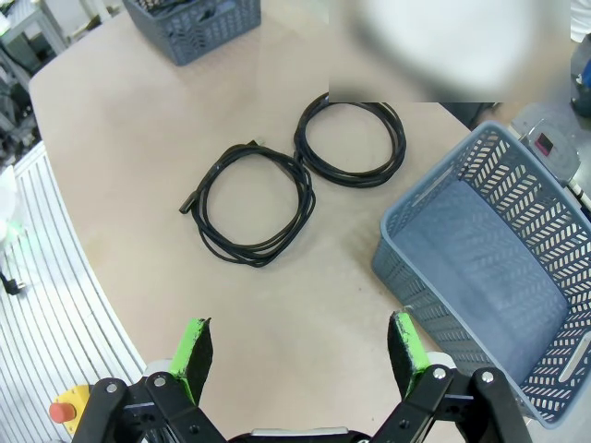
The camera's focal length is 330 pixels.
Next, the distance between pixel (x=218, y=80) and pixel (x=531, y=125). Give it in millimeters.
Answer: ~1613 millimeters
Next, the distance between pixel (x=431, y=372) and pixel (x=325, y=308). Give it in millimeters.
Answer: ~312 millimeters
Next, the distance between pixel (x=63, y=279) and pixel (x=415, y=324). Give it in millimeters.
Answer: ~654 millimeters
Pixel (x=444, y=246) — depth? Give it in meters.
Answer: ~0.417 meters
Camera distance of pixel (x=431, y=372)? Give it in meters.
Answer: ~0.092 meters
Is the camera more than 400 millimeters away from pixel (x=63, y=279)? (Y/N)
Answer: Y
